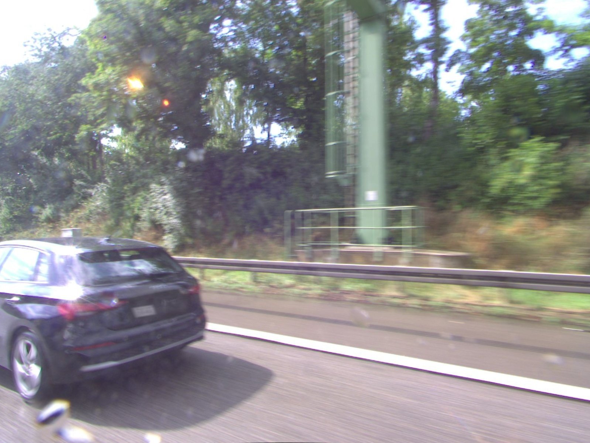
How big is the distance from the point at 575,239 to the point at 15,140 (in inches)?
1390

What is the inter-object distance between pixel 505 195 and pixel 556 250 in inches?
91.1

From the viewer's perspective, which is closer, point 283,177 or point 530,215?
point 530,215

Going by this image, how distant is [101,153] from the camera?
25426 millimetres

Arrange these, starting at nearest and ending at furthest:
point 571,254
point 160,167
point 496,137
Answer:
1. point 571,254
2. point 496,137
3. point 160,167

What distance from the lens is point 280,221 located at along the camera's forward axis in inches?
569

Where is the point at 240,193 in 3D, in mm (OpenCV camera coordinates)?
(-2472, -1217, 16248)

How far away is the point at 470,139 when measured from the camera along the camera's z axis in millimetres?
12424

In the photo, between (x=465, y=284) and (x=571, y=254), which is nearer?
(x=465, y=284)

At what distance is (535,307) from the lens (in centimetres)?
690

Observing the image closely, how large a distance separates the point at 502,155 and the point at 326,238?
20.3ft

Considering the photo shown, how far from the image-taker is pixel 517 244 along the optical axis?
31.2 feet

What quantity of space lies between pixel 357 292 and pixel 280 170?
9657 millimetres

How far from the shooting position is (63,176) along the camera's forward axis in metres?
27.2

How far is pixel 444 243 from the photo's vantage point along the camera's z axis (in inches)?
419

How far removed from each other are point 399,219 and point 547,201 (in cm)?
396

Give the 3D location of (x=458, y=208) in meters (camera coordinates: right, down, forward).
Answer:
(5.01, -0.39, 11.26)

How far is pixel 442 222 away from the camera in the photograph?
11.5 m

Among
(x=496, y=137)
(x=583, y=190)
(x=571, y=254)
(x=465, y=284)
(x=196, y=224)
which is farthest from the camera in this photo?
(x=196, y=224)

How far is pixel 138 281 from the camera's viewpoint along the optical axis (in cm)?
336

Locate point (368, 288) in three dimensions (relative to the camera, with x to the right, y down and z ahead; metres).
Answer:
(1.70, 1.48, 8.38)

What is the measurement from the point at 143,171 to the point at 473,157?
57.5ft
